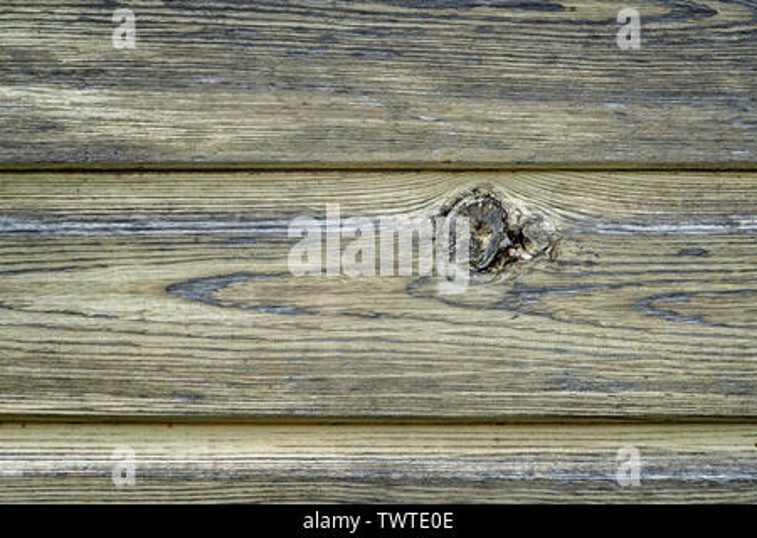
Q1. What's the z-distance of the wood knot from the camera (mm)?
A1. 456 mm

Q2. Give me the range from the camera to point (564, 106). (in mm)
A2. 457 mm

Q3. Distance, the wood knot at pixel (500, 231) to point (271, 140) (mm)?
A3. 119 mm

Q4. From the camera, how far is point (271, 140) (mm)?
A4. 456 mm

Q5. Give me the depth of point (263, 345). (in mm)
A5. 462 mm

Q6. How far is point (485, 355) from where the picture was taken (mm)?
A6. 464 mm

